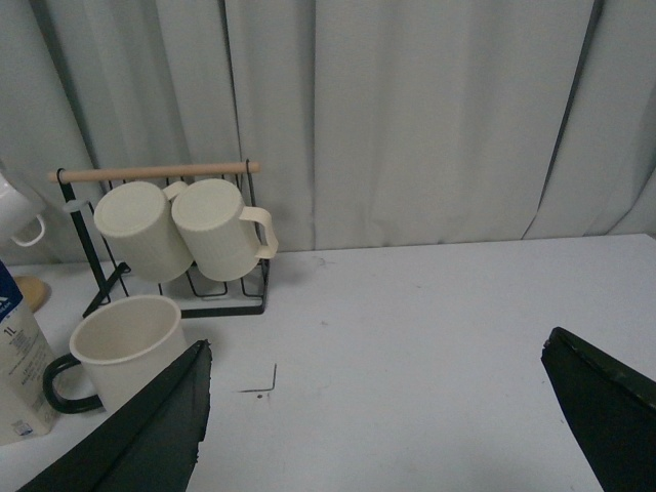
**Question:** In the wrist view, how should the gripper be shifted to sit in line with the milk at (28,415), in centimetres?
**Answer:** Left by 28.0 centimeters, down by 24.2 centimeters

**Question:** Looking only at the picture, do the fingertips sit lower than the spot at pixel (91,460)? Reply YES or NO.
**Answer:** NO

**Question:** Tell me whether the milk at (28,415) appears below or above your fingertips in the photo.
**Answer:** Below

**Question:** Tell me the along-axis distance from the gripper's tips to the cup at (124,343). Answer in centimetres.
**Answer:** 24.1 centimeters

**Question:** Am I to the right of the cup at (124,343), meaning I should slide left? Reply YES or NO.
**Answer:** YES

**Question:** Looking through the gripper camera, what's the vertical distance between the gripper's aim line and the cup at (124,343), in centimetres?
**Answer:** Down by 22.6 centimeters

